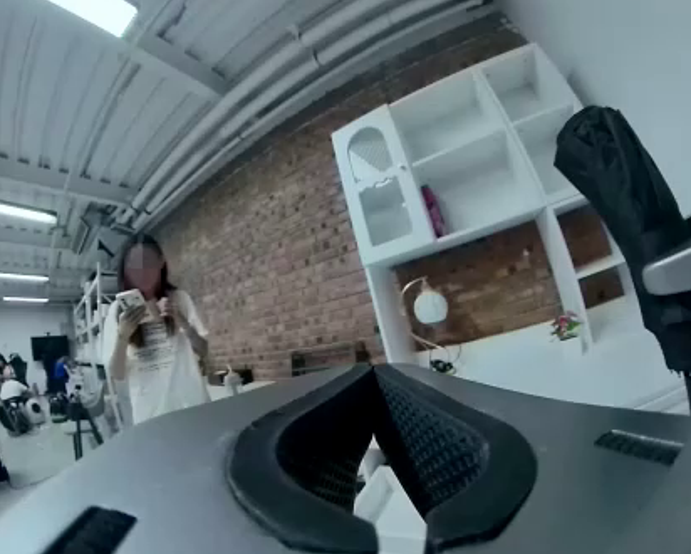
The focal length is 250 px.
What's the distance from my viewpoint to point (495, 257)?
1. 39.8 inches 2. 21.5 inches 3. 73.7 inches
1
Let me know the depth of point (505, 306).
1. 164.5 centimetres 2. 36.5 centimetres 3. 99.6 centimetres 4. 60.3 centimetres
3
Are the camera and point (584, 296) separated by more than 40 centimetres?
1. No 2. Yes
2
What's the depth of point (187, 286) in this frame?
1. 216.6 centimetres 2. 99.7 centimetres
1
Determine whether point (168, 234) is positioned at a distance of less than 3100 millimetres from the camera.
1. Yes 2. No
1
